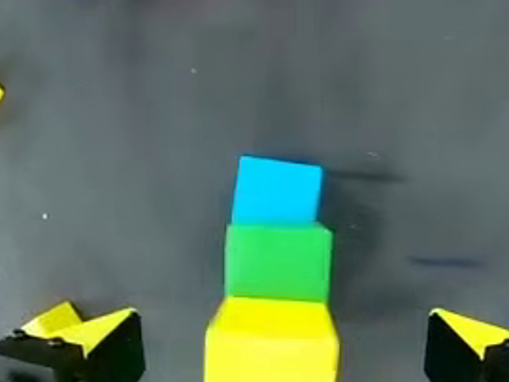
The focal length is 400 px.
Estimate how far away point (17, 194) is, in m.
0.17
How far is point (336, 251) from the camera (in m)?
0.17
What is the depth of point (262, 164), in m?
0.14
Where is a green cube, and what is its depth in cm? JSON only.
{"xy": [272, 260], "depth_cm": 11.3}
